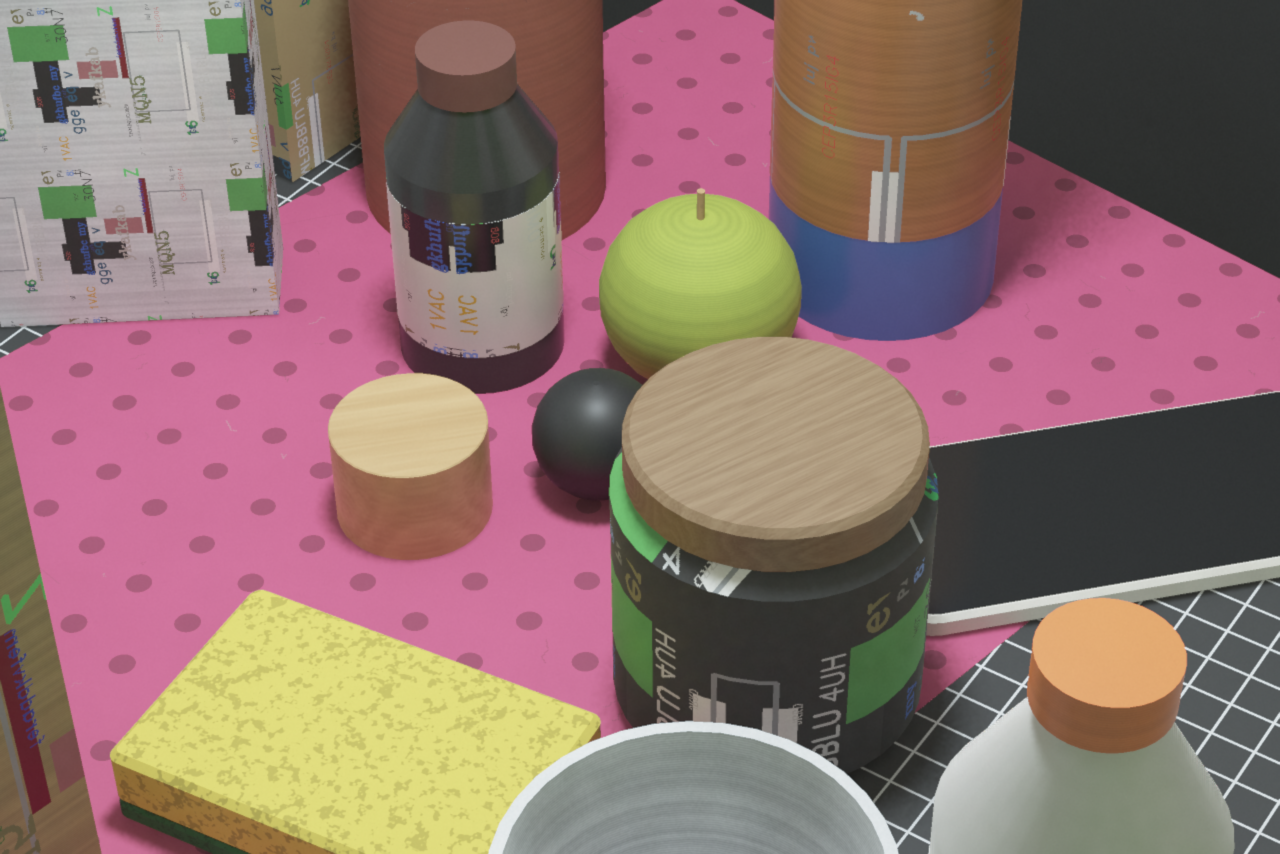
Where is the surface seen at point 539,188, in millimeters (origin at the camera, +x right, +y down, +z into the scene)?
(-30, -72, 796)

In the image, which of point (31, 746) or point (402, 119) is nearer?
point (31, 746)

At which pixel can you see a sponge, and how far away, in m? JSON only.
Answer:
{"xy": [335, 742], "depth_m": 0.690}

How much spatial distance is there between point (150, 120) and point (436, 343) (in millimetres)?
112

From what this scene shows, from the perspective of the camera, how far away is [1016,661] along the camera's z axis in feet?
2.443

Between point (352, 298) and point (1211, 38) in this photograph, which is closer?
point (352, 298)

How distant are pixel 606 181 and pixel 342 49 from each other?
0.103 m

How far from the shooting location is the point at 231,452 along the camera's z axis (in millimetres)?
815

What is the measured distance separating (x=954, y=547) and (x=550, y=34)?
214 millimetres

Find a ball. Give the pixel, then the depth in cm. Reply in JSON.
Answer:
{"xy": [582, 430], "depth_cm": 77.0}

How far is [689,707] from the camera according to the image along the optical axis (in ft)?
2.264

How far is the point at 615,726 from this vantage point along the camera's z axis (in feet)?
2.384

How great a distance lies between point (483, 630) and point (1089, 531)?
0.180 m

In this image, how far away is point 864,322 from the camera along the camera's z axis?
85.0 cm

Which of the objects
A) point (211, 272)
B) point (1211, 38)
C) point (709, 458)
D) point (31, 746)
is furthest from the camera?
point (1211, 38)

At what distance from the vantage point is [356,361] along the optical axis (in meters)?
0.848

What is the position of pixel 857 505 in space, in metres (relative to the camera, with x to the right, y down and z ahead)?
(0.054, 0.020, 0.653)

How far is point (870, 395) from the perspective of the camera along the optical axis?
26.96 inches

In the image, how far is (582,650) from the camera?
74.9 centimetres
